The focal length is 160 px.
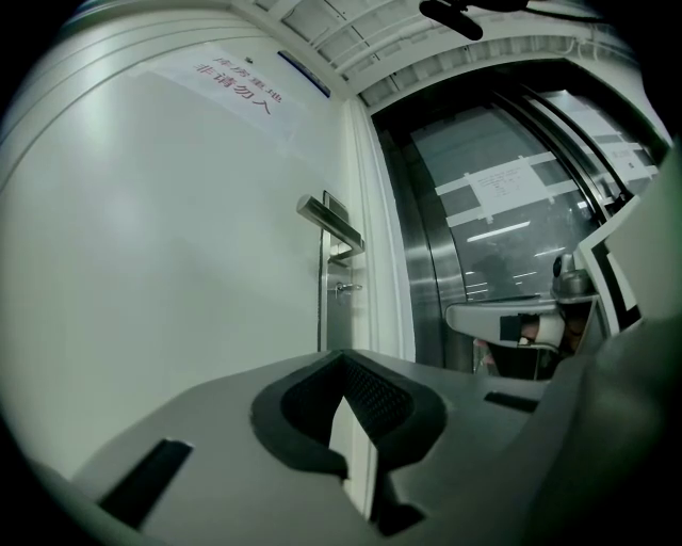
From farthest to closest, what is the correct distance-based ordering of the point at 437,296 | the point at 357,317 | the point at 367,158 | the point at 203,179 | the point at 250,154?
1. the point at 437,296
2. the point at 367,158
3. the point at 357,317
4. the point at 250,154
5. the point at 203,179

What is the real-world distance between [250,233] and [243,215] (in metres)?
0.02

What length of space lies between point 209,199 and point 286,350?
0.19 meters

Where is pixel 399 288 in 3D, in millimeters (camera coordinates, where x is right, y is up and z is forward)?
(131, -37, 345)

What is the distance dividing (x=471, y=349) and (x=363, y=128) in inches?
36.95

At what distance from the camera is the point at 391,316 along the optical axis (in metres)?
0.31

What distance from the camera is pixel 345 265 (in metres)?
0.28

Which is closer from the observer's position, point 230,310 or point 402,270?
point 230,310

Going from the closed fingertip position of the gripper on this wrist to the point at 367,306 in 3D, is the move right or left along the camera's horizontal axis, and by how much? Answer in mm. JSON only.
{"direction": "right", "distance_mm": 39}

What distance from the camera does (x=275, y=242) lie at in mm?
197

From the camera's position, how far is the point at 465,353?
0.43 metres

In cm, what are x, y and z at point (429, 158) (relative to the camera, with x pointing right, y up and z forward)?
(48.5, 61.7, 69.8)

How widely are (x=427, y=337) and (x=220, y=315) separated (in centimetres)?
52.4

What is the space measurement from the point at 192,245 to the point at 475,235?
77.6 centimetres

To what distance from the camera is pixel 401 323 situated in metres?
0.32

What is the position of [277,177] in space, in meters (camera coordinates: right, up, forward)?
(-0.096, 0.145, 0.216)

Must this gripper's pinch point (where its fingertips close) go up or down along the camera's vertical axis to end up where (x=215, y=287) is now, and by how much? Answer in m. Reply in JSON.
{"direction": "up", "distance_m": 0.038}

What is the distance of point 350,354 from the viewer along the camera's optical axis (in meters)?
0.10

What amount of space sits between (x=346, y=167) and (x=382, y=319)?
40.4 cm

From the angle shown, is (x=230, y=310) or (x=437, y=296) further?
(x=437, y=296)

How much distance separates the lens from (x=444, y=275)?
54.7 centimetres

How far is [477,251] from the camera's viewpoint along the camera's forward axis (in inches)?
19.34

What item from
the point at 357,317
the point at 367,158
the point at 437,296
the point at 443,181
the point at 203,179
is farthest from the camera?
the point at 443,181

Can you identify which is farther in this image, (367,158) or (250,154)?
(367,158)

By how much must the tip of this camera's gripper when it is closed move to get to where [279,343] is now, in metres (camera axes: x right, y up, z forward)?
(-0.079, -0.031, 0.062)

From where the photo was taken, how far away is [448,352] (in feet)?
1.53

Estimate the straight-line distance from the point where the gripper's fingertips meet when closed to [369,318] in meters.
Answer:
0.17
